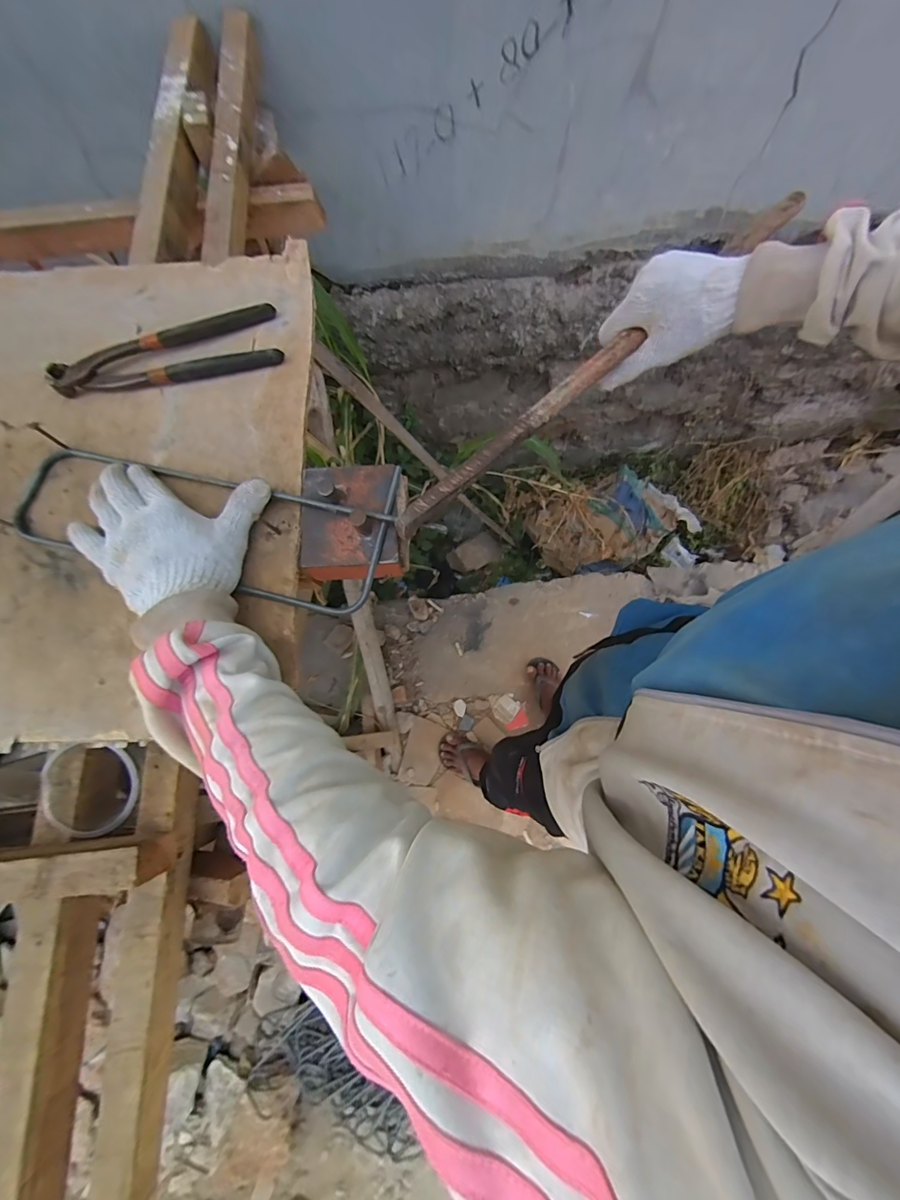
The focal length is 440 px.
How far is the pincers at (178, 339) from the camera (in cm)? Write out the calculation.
Edge pixels: (47, 366), (269, 322)
True span ≈ 22.7 cm
Apparent span = √((269 - 47)² + (366 - 322)²) = 226 px
Depth = focal length · true span / apparent span = 440 · 22.7 / 226 = 44.2 cm
